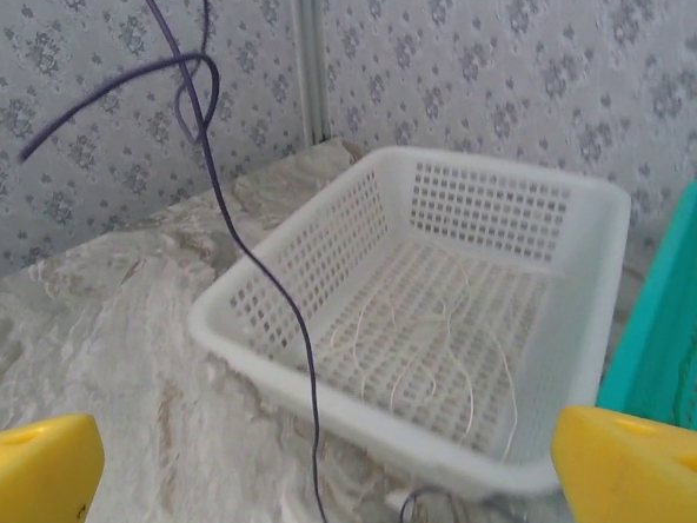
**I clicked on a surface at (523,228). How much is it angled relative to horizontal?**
roughly 75 degrees

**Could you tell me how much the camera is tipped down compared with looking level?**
roughly 37 degrees

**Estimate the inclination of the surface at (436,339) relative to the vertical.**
roughly 90 degrees

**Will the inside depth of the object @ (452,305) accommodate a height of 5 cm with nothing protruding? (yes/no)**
yes

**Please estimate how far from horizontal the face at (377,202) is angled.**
roughly 75 degrees

